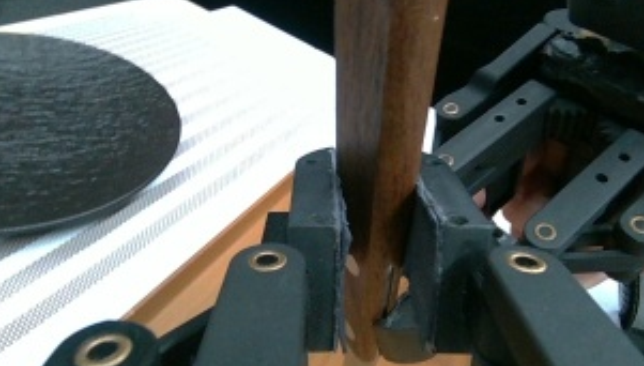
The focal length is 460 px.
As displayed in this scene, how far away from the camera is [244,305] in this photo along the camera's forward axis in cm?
6.1

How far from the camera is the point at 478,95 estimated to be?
0.497ft

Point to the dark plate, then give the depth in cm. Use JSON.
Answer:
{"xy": [3, 144], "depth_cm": 29.4}

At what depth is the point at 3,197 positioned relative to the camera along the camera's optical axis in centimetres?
26.0

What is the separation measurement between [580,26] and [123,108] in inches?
12.24

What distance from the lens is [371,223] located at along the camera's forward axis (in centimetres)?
8.6

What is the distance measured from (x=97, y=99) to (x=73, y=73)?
3.5 centimetres

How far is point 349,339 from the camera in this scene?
125 millimetres

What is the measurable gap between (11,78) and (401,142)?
36.4cm

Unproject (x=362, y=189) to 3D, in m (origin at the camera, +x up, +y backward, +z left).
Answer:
(-0.001, -0.087, -0.008)

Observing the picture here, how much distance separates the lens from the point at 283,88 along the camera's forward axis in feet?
1.533

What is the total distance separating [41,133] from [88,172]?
5.3cm

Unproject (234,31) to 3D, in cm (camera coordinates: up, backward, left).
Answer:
(18.0, -53.8, 10.3)

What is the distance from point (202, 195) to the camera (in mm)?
324

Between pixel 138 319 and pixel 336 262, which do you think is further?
pixel 138 319

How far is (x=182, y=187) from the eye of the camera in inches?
12.77

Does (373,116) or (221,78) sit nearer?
(373,116)

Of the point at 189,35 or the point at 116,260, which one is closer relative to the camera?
the point at 116,260
